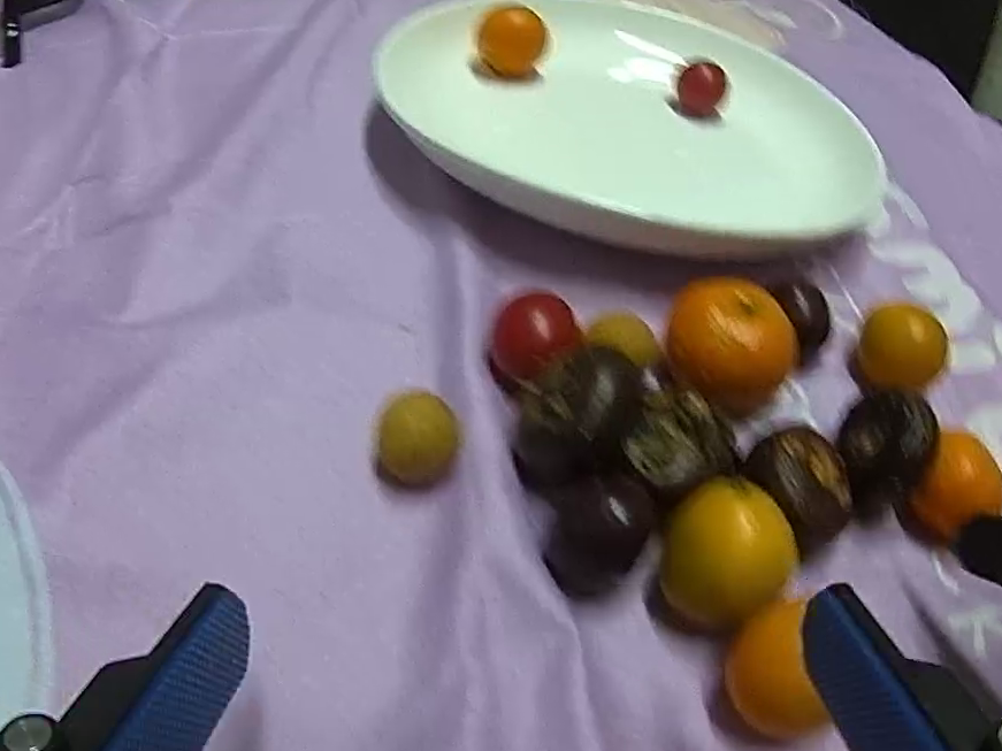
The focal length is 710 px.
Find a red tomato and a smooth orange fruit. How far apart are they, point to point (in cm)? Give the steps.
Red tomato: at (537, 327), depth ≈ 21.4 cm
Smooth orange fruit: at (729, 342), depth ≈ 21.4 cm
Offset across the image ≈ 6.0 cm
Depth offset = 21.4 − 21.4 = 0.0 cm
Straight-line distance = √(offset across the image² + depth offset²) = √(6.0² + 0.0²) = 6.0 cm
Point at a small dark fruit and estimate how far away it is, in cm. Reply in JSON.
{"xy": [794, 466], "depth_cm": 18.7}
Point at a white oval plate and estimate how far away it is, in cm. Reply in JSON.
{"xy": [589, 150], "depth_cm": 32.1}
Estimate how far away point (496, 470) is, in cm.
20.1
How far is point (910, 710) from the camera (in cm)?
7.2
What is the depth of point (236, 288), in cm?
23.7
